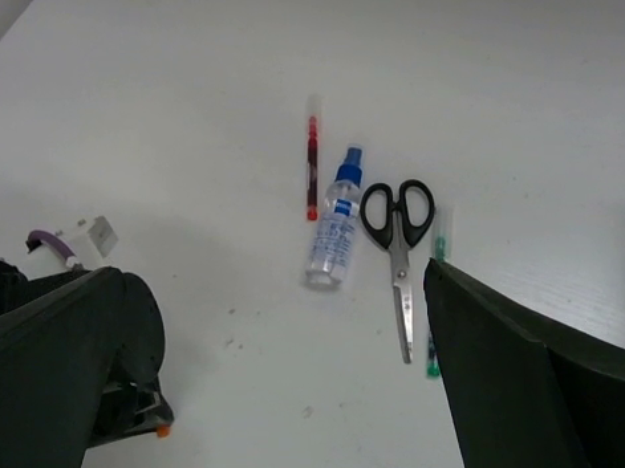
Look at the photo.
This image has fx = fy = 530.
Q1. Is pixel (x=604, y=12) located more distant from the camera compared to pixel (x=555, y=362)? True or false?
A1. true

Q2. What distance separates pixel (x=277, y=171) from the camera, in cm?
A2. 51.2 cm

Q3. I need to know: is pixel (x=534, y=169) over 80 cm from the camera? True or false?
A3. false

